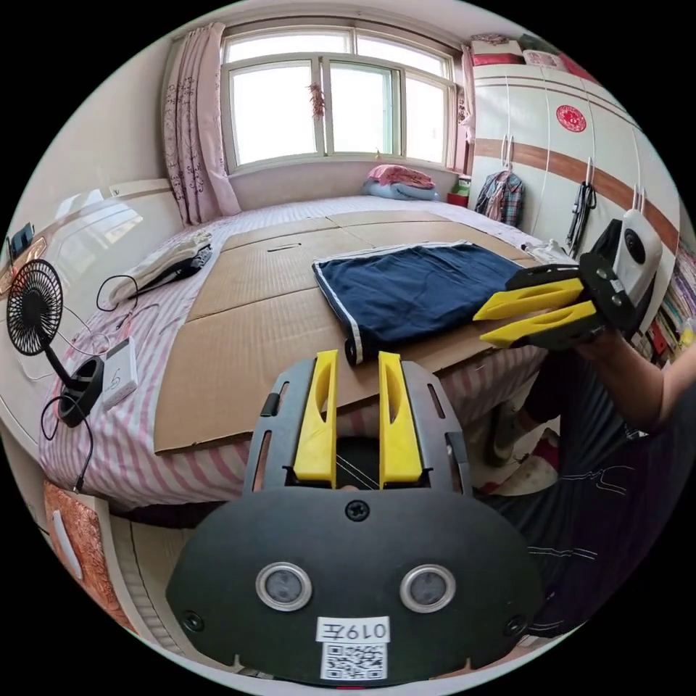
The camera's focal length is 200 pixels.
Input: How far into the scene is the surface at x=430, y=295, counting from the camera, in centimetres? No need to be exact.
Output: about 43 cm
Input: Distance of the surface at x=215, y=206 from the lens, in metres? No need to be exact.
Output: about 1.63 m
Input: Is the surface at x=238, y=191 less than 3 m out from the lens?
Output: yep
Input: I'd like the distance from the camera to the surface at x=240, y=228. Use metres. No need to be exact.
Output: about 1.19 m
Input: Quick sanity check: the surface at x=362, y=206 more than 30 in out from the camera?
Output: yep
